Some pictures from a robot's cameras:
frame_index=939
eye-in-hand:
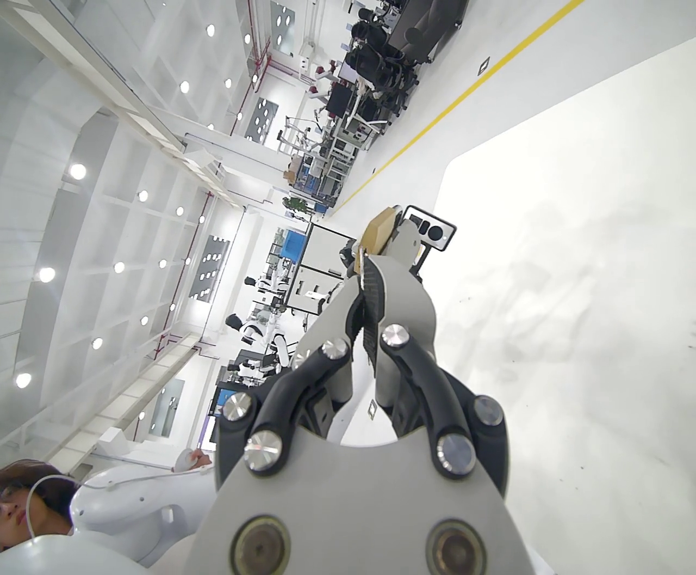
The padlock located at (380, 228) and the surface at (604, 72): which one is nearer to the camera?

the padlock located at (380, 228)

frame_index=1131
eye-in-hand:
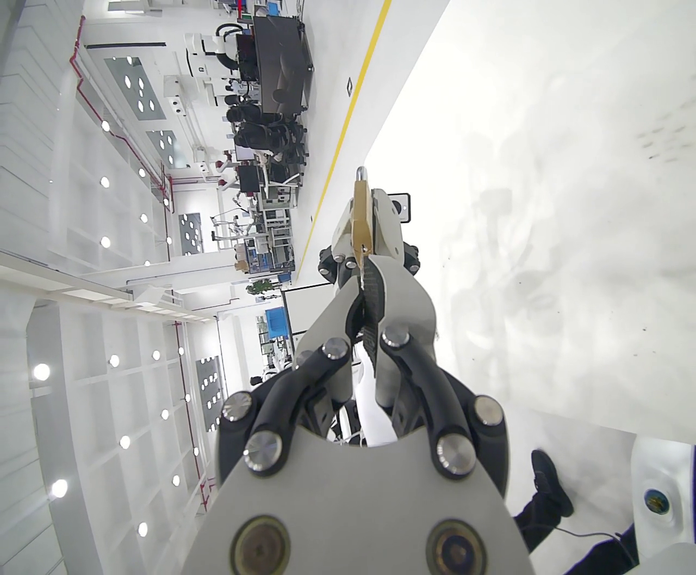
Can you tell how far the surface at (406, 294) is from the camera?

approximately 10.2 centimeters

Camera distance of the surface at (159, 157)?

approximately 570.2 centimeters

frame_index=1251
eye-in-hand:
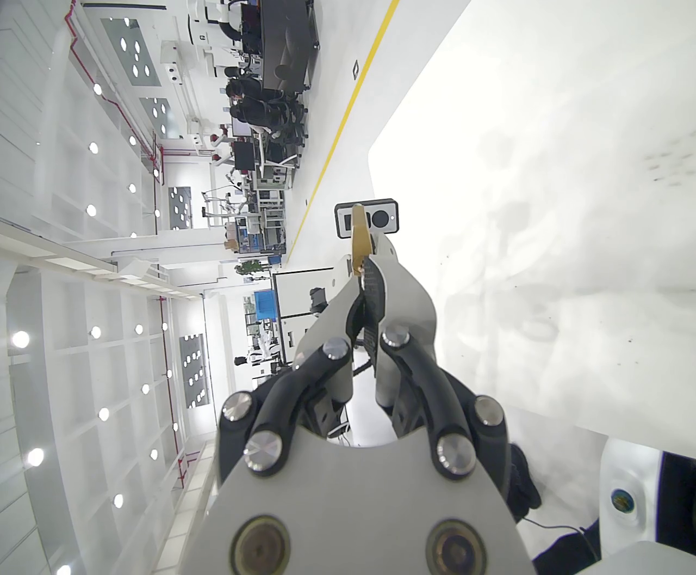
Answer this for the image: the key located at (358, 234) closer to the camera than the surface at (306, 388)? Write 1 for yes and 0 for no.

0

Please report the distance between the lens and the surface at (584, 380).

approximately 28.9 centimeters

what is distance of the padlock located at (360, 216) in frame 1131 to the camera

approximately 15.9 centimeters

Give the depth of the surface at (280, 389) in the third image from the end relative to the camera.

approximately 7.3 centimeters

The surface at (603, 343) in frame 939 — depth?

approximately 26.2 centimeters

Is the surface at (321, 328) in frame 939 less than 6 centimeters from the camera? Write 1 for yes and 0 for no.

0

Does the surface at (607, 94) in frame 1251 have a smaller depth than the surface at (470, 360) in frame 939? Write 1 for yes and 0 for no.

1

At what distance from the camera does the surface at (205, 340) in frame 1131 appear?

approximately 595.5 centimeters

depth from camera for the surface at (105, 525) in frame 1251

approximately 293.4 centimeters

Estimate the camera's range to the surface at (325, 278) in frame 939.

approximately 231.7 centimeters

